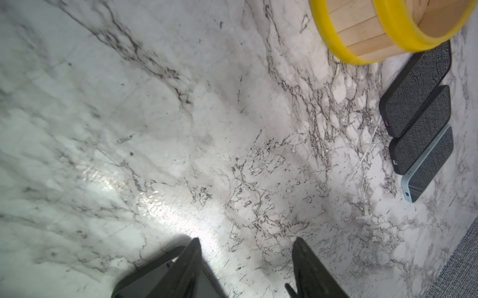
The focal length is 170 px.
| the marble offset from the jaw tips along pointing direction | 7.5cm |
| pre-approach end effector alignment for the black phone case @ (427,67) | right by 26.7cm, then up by 8.3cm |
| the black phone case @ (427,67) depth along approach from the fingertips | 20.3cm |
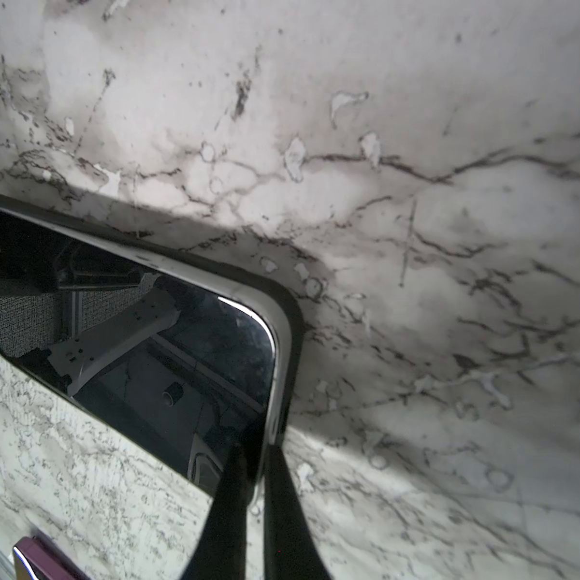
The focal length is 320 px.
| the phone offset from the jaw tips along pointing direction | 2.4cm |
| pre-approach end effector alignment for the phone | left by 2.9cm, then up by 2.5cm |
